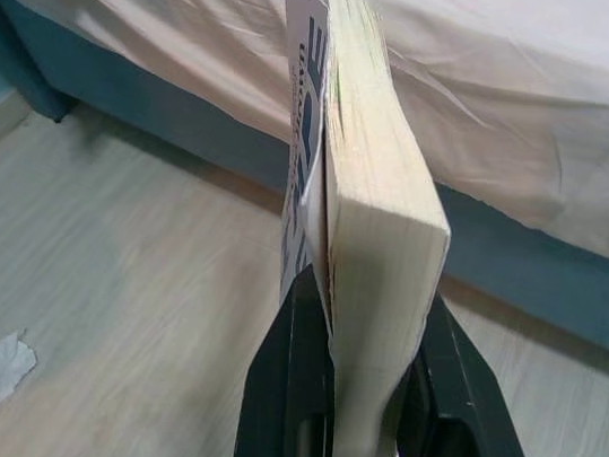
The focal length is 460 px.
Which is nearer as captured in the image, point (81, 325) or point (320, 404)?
point (320, 404)

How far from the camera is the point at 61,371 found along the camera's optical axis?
69.8 cm

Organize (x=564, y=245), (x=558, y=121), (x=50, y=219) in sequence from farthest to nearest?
(x=50, y=219) > (x=564, y=245) > (x=558, y=121)

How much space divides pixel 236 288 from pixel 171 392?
0.599ft

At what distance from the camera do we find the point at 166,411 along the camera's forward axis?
0.665m

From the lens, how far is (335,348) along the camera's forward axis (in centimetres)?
7.0

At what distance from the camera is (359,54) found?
0.361 feet

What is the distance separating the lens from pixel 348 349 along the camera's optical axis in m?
0.070

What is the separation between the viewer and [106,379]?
0.690 m

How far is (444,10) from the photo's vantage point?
1.219 ft

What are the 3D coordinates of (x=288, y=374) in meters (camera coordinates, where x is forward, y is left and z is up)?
(0.067, 0.002, -0.021)

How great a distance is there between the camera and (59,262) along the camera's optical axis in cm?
79.0

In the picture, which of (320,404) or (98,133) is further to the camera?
(98,133)

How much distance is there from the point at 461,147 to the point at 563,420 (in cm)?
46.9

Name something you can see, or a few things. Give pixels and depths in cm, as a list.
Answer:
- book (368, 190): 6.5 cm

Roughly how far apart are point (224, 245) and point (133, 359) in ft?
0.752

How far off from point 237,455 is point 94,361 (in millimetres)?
734

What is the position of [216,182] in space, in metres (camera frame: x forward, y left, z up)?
(0.863, 0.166, 0.088)
